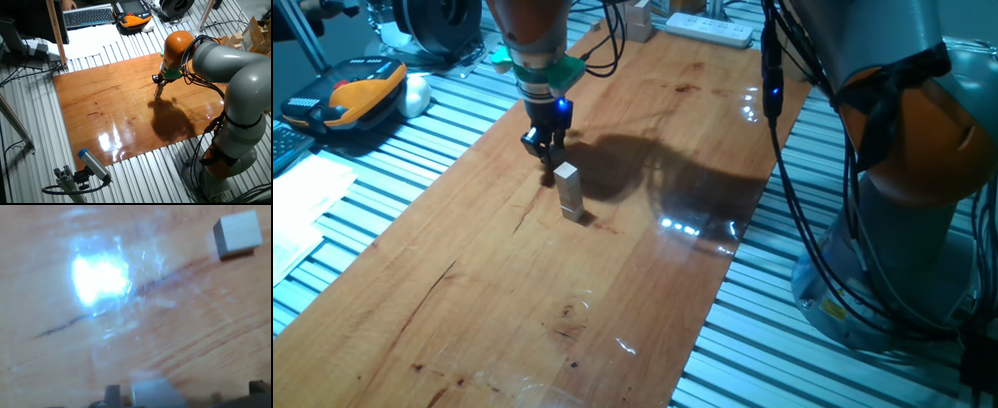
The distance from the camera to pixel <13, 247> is 13.8 in.
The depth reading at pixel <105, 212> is 14.0 in.
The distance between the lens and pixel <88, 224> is 13.9 in.
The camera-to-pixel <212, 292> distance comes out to 13.9 in.
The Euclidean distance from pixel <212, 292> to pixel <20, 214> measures 7.5 in.
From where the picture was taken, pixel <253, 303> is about 14.0 in away.
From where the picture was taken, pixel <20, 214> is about 13.9 in away.
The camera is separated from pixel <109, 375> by 13.7 in.
